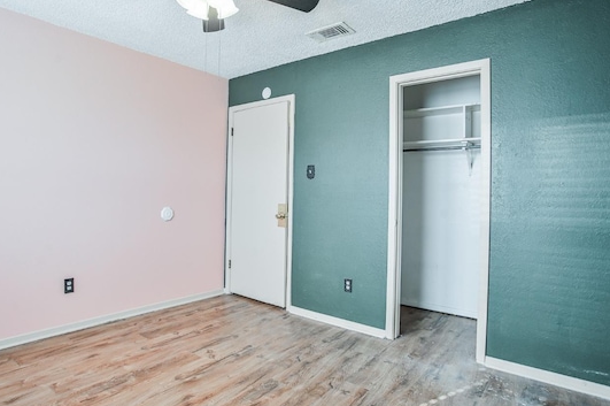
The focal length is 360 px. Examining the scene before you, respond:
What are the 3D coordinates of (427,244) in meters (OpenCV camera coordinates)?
(1.30, 0.43, 3.96)

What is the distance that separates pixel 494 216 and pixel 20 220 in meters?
3.49

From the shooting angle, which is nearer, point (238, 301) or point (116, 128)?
point (116, 128)

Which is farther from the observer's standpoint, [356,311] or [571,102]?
[356,311]

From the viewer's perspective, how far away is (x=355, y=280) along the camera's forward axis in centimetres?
324

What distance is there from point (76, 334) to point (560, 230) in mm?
3658

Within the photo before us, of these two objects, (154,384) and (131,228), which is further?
(131,228)

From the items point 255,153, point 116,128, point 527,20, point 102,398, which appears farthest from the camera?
point 255,153

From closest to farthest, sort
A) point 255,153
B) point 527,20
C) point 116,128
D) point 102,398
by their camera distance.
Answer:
point 102,398 < point 527,20 < point 116,128 < point 255,153

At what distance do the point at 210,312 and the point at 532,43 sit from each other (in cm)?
345

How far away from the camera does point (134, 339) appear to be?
2.86 meters

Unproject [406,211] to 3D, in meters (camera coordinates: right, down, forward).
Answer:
(1.11, 0.08, 4.08)

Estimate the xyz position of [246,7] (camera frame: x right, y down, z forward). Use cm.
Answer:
(-42, -139, 247)

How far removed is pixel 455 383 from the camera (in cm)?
240

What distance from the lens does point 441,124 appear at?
3849mm

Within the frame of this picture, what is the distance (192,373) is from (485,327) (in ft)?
6.70

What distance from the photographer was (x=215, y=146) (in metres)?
4.05

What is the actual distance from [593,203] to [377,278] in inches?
61.0

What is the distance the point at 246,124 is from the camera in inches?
157

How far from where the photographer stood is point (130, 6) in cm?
243

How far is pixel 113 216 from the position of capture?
3.18 m

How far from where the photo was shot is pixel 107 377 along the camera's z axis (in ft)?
7.48

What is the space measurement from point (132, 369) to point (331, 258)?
5.97 ft
